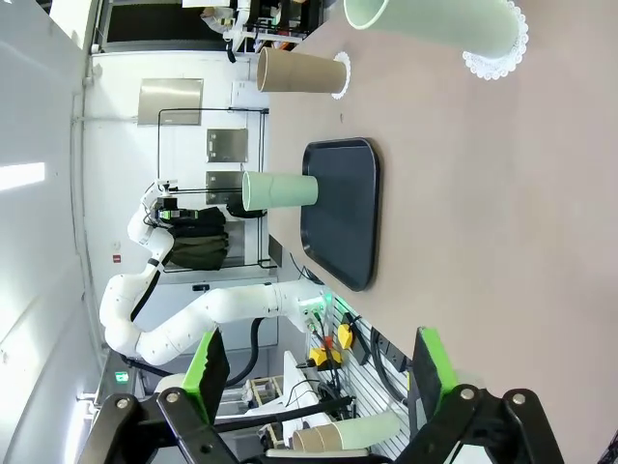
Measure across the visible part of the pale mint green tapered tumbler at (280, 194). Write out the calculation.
Physical size ≈ 7.1 cm
Opposite edges: (280, 174), (280, 207)
Size in pixels = 207 − 174 = 33 px
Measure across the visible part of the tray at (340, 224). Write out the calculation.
Physical size ≈ 26.4 cm
Opposite edges: (337, 278), (342, 140)
Size in pixels = √((342 − 337)² + (278 − 140)²) = 138 px
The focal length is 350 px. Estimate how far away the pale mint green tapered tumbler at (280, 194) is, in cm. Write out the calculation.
Distance from the camera = focal length × physical size / size in pixels = 350 × 7.1 / 33 = 75.3 cm
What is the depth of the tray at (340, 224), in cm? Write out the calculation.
Distance from the camera = focal length × physical size / size in pixels = 350 × 26.4 / 138 = 67.0 cm
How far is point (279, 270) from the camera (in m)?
4.54
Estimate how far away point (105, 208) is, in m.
3.90
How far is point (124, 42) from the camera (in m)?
3.54
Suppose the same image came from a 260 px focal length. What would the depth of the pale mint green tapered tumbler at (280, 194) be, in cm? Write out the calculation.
Distance from the camera = focal length × physical size / size in pixels = 260 × 7.1 / 33 = 55.9 cm
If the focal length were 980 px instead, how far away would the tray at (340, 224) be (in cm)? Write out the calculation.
Distance from the camera = focal length × physical size / size in pixels = 980 × 26.4 / 138 = 187.5 cm
